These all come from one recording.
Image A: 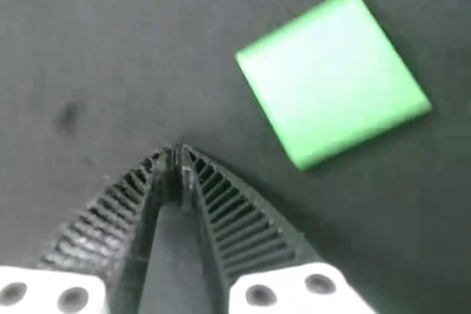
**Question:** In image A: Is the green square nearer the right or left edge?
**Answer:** right

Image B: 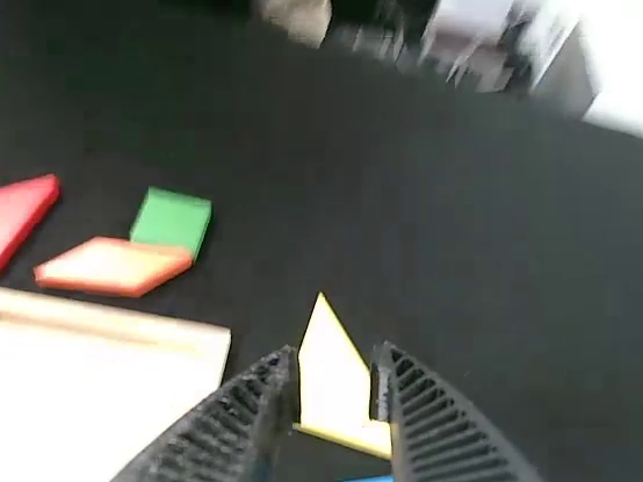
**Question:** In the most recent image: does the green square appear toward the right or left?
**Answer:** left

